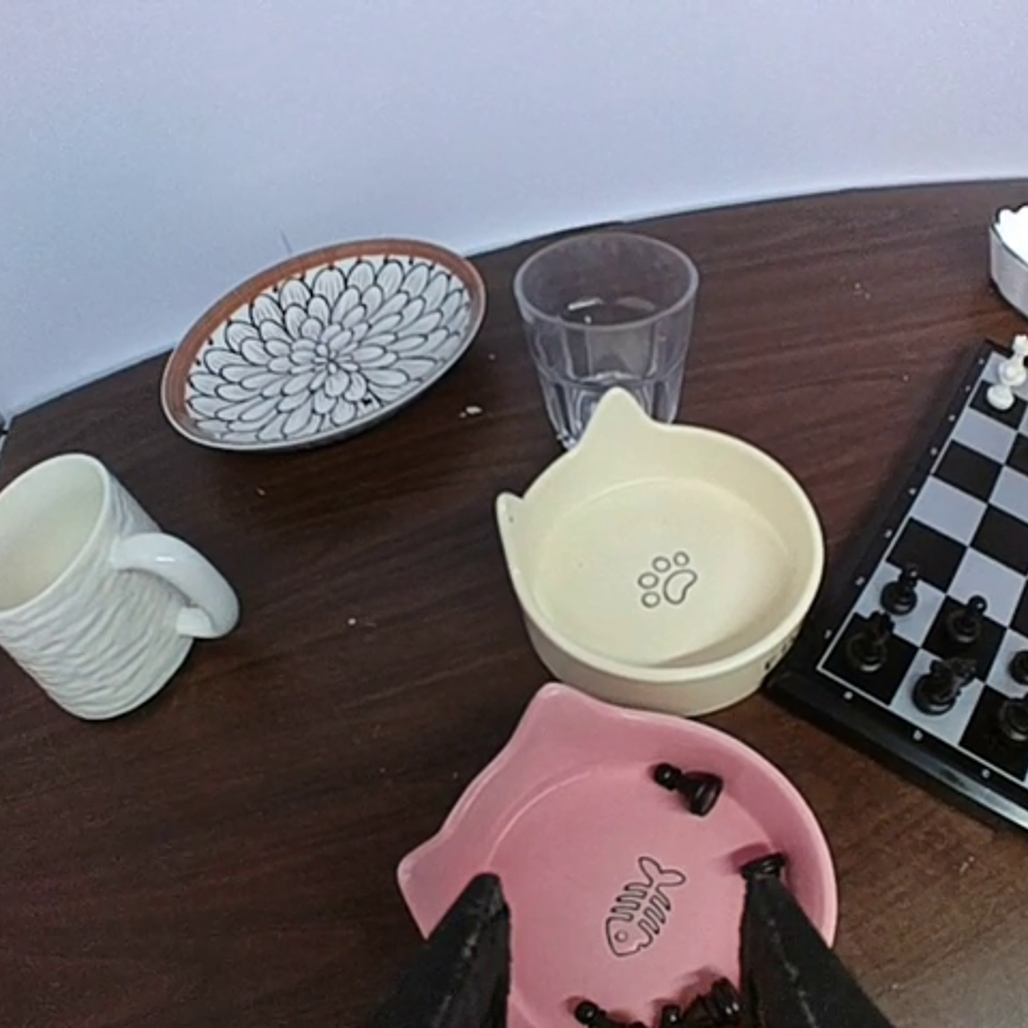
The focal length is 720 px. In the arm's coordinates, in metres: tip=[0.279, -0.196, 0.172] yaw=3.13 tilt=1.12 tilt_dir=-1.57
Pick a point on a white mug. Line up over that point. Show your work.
White mug: pixel (76, 583)
Going straight down, the gripper lands at: (637, 985)
Offset right in the picture ≈ -0.221 m
Offset up in the picture ≈ 0.113 m
Picture right, in the arm's axes = (cos(yaw), sin(yaw)) = (cos(3.13), sin(3.13)) = (-1.000, 0.012)
Picture up, in the arm's axes = (-sin(yaw), cos(yaw)) = (-0.012, -1.000)
Move = offset right × picture right + offset up × picture up = -0.221 × (-1.000, 0.012) + 0.113 × (-0.012, -1.000) = (0.220, -0.116) m
Goal = tip + move = (0.279, -0.196) + (0.220, -0.116) = (0.499, -0.312) m
Length of the move = √(0.220² + (-0.116)²) = 0.249 m
Lined up to begin with (within 0.02 m)? 0.249 ≥ 0.02, so no
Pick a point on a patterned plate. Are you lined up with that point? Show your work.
Patterned plate: pixel (322, 339)
Going straight down, the gripper lands at: (637, 985)
Offset right in the picture ≈ -0.202 m
Offset up in the picture ≈ 0.355 m
Picture right, in the arm's axes = (cos(yaw), sin(yaw)) = (cos(3.13), sin(3.13)) = (-1.000, 0.012)
Picture up, in the arm's axes = (-sin(yaw), cos(yaw)) = (-0.012, -1.000)
Move = offset right × picture right + offset up × picture up = -0.202 × (-1.000, 0.012) + 0.355 × (-0.012, -1.000) = (0.198, -0.357) m
Goal = tip + move = (0.279, -0.196) + (0.198, -0.357) = (0.477, -0.553) m
Length of the move = √(0.198² + (-0.357)²) = 0.408 m
Lined up (within 0.02 m)? 0.408 ≥ 0.02, so no
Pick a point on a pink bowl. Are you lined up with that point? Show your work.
Pink bowl: pixel (493, 836)
Going straight down, the gripper lands at: (637, 985)
Offset right in the picture ≈ -0.051 m
Offset up in the picture ≈ 0.051 m
Picture right, in the arm's axes = (cos(yaw), sin(yaw)) = (cos(3.13), sin(3.13)) = (-1.000, 0.012)
Picture up, in the arm's axes = (-sin(yaw), cos(yaw)) = (-0.012, -1.000)
Move = offset right × picture right + offset up × picture up = -0.051 × (-1.000, 0.012) + 0.051 × (-0.012, -1.000) = (0.050, -0.052) m
Goal = tip + move = (0.279, -0.196) + (0.050, -0.052) = (0.329, -0.248) m
Length of the move = √(0.050² + (-0.052)²) = 0.072 m
Lined up (within 0.02 m)? 0.072 ≥ 0.02, so no
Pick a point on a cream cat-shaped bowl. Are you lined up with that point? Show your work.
Cream cat-shaped bowl: pixel (660, 562)
Going straight down, the gripper lands at: (637, 985)
Offset right in the picture ≈ 0.011 m
Offset up in the picture ≈ 0.174 m
Picture right, in the arm's axes = (cos(yaw), sin(yaw)) = (cos(3.13), sin(3.13)) = (-1.000, 0.012)
Picture up, in the arm's axes = (-sin(yaw), cos(yaw)) = (-0.012, -1.000)
Move = offset right × picture right + offset up × picture up = 0.011 × (-1.000, 0.012) + 0.174 × (-0.012, -1.000) = (-0.013, -0.174) m
Goal = tip + move = (0.279, -0.196) + (-0.013, -0.174) = (0.266, -0.370) m
Length of the move = √((-0.013)² + (-0.174)²) = 0.174 m
Lined up (within 0.02 m)? 0.174 ≥ 0.02, so no
